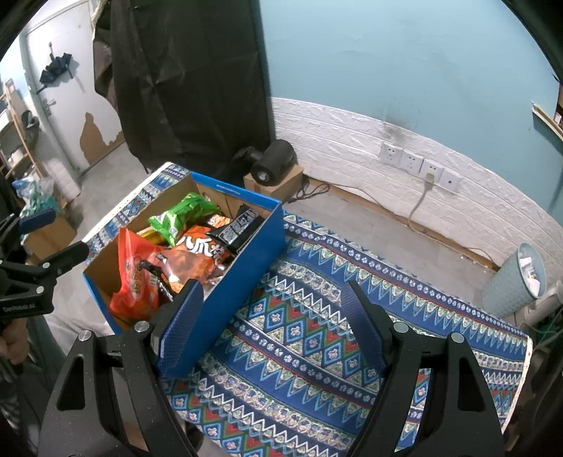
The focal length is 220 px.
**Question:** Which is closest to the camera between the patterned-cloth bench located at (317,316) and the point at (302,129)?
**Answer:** The patterned-cloth bench located at (317,316) is in front.

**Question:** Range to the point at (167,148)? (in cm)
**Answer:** Estimated at 65.9 centimetres.

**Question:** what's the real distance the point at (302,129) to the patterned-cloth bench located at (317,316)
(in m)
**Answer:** Roughly 0.803 metres.

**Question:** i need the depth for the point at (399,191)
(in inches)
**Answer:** I'd say 30.7 inches.

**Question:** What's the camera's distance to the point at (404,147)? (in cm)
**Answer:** Somewhere near 64.4 centimetres.

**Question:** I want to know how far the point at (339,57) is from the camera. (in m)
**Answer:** Maybe 0.550 metres.

